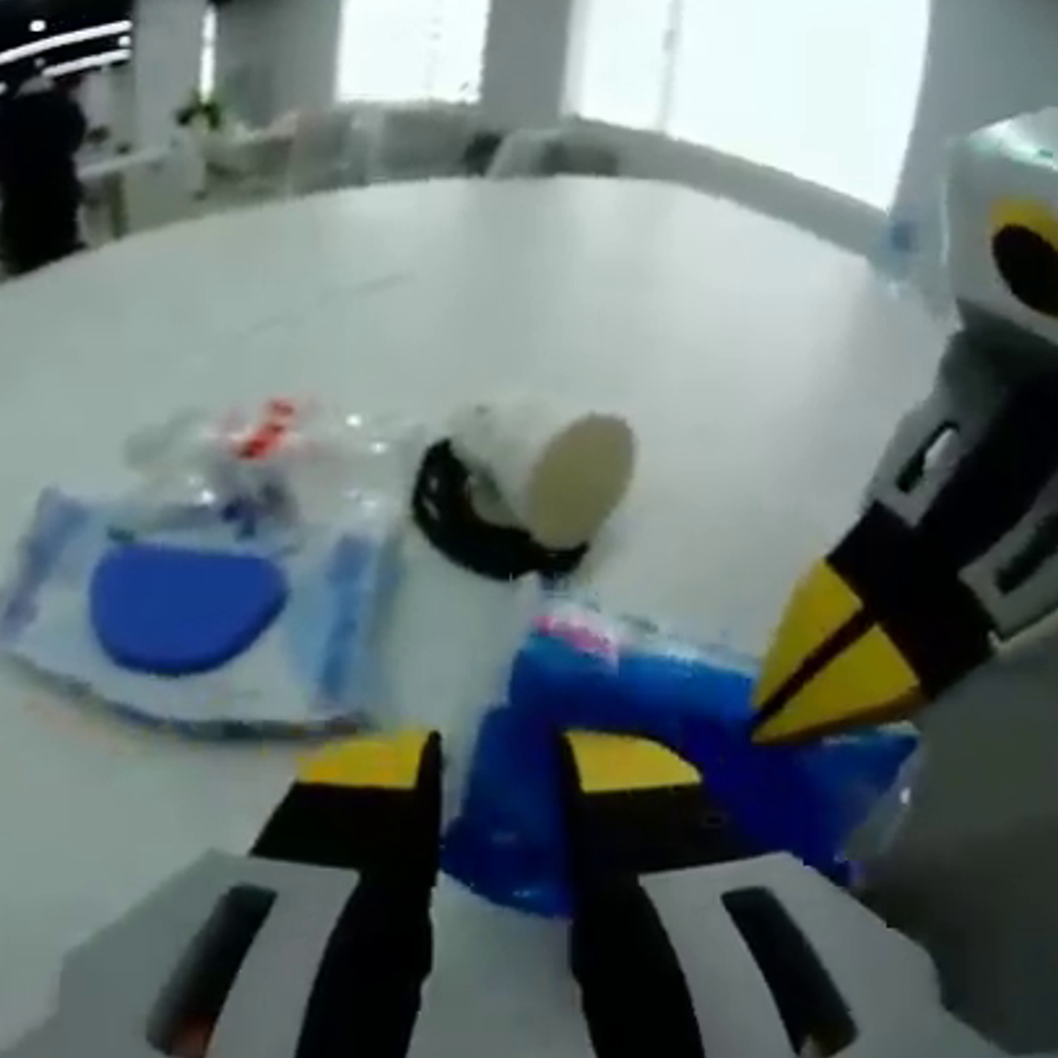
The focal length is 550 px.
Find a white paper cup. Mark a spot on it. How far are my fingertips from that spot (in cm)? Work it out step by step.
Where the fingertips would meet: at (482, 711), depth: about 12.4 cm
White paper cup: at (554, 461), depth: about 24.7 cm
Ahead = object depth - fingertip depth = 24.7 - 12.4 = 12.3 cm
Right of the fingertips: about 3.0 cm
Down from the fingertips: about -6.7 cm
Straight-line distance = sqrt(ahead^2 + right^2 + down^2) = sqrt(12.3^2 + 3.0^2 + (-6.7)^2) = 14.3 cm
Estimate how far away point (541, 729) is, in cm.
11.7
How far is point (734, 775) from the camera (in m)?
0.123
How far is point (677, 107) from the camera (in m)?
1.965
